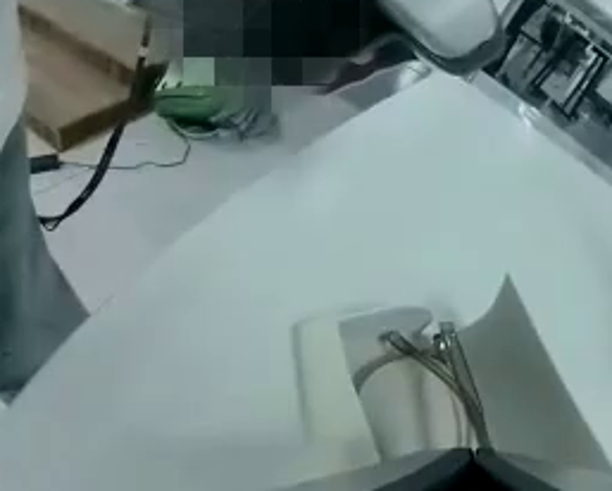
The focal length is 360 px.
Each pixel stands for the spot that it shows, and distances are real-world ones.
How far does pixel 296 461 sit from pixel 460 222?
0.662 ft

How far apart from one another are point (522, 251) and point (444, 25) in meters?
0.22

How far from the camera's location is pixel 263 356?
0.521 feet

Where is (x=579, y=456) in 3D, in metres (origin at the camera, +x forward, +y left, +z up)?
(0.091, -0.092, -0.080)

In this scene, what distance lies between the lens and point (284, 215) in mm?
218

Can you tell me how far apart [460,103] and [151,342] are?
1.489 feet

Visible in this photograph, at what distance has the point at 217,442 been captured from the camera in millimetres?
133

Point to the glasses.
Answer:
(444,361)

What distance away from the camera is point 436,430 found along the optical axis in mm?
144

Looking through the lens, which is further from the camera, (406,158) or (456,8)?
(406,158)

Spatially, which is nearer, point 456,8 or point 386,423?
point 456,8

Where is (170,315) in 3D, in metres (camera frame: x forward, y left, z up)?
(0.164, 0.059, -0.029)

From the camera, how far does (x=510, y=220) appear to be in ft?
0.91

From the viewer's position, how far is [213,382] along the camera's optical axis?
0.485 feet

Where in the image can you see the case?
(356, 375)

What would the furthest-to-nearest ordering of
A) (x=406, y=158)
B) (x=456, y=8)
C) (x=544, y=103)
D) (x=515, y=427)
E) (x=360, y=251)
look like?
(x=544, y=103) → (x=406, y=158) → (x=360, y=251) → (x=515, y=427) → (x=456, y=8)

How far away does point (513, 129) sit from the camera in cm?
44.9

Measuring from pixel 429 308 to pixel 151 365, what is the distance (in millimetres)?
138

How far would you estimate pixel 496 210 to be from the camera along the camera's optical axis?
0.28m
